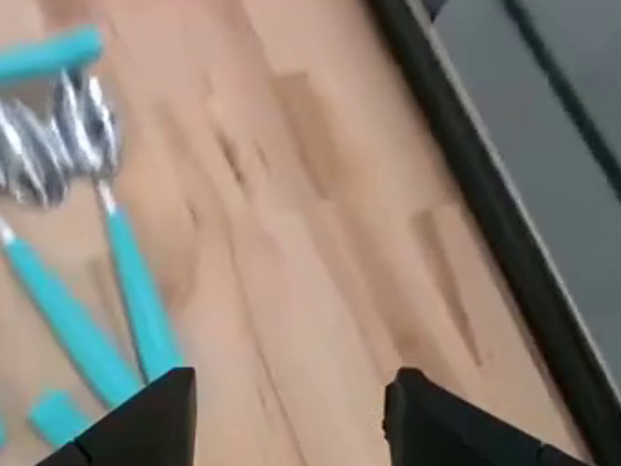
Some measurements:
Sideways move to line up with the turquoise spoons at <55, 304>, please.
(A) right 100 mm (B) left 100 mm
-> B
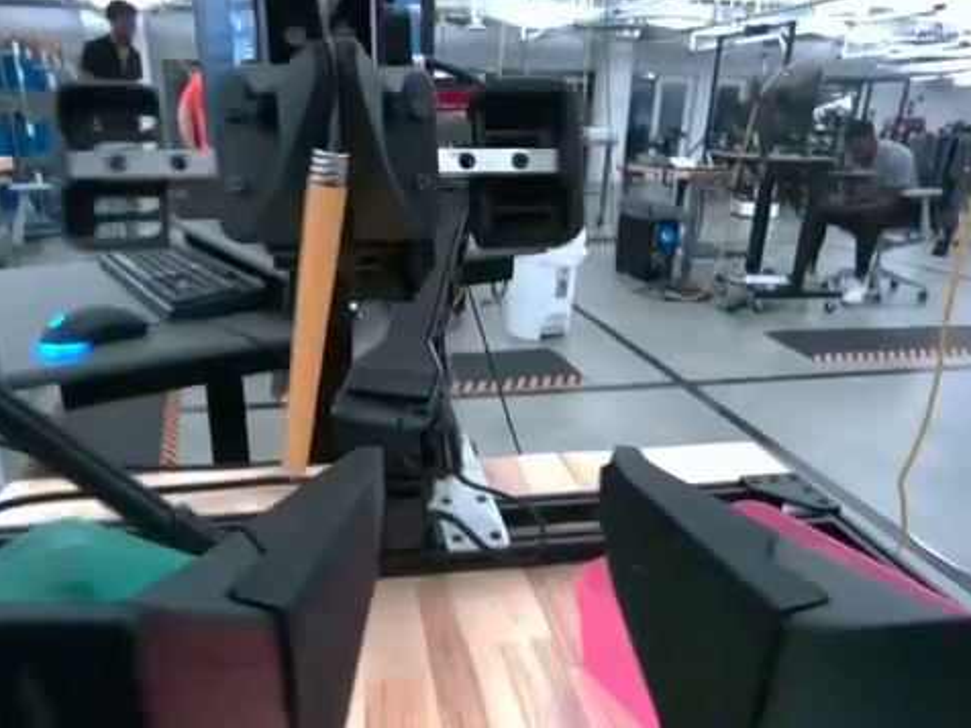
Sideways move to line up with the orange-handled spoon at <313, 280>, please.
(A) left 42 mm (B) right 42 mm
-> A
